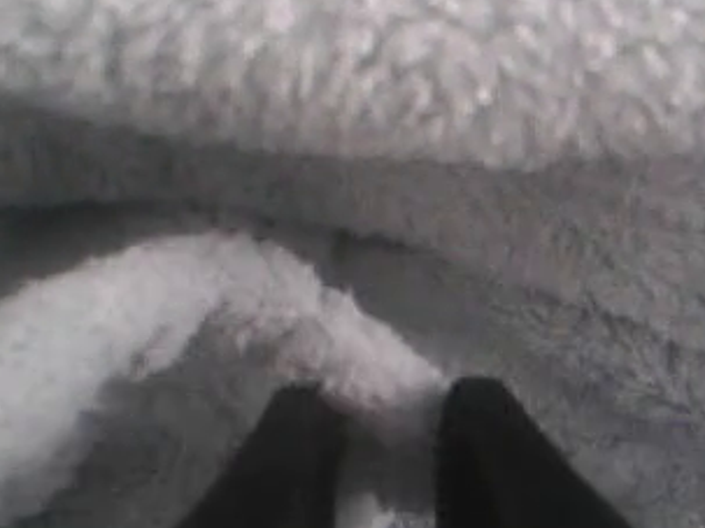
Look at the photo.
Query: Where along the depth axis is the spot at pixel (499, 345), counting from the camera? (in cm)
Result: 13.4 centimeters
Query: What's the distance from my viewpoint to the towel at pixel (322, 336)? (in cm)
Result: 12.4 centimeters
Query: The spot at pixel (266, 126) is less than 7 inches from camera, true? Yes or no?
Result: yes
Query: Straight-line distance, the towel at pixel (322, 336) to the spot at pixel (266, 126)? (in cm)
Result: 3.3 centimeters
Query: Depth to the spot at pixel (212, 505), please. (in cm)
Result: 9.0 centimeters
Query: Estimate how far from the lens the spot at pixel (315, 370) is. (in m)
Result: 0.123 meters
